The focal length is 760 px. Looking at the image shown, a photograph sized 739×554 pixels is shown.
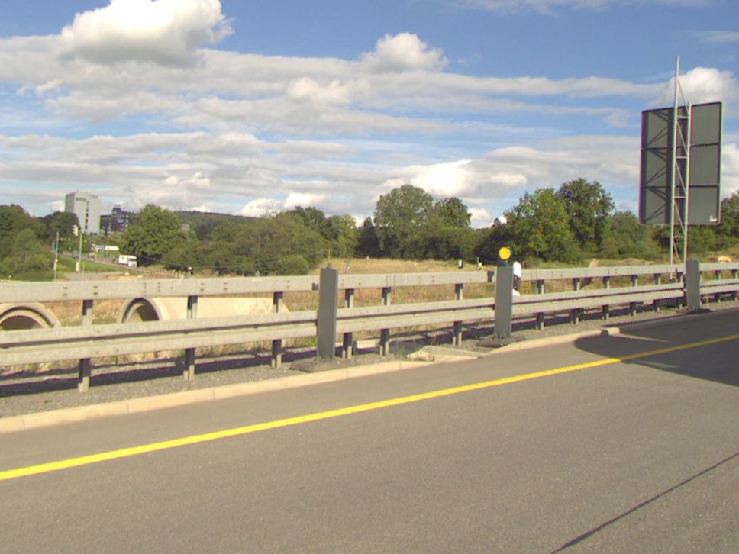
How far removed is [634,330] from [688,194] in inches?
309

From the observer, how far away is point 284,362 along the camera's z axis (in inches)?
378

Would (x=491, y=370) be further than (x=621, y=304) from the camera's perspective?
No

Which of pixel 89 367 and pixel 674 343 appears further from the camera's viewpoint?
pixel 674 343

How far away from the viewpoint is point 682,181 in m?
21.0

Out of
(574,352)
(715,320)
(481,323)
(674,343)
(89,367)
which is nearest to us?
(89,367)

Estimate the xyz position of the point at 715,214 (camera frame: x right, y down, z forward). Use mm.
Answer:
(8620, -1560, 20519)

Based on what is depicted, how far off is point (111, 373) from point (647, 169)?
17127 millimetres

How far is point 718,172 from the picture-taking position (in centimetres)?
2050

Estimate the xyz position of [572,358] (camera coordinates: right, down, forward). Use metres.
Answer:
(2.74, 1.06, 11.01)

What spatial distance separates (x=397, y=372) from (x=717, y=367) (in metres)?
4.16

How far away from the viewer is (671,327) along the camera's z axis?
49.9 ft

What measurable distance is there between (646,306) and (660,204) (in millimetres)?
3973

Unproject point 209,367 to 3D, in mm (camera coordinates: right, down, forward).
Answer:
(-1993, 1075, 9246)

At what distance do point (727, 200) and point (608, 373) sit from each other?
498 inches

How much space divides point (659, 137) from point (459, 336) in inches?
461

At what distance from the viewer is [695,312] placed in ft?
57.7

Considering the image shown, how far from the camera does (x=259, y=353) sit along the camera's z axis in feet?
34.4

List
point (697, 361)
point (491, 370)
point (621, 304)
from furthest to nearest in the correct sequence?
point (621, 304) > point (697, 361) > point (491, 370)

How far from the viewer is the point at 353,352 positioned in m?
10.6

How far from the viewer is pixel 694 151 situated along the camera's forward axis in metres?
20.8

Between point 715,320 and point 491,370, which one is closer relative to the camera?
point 491,370

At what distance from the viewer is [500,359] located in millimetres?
10647
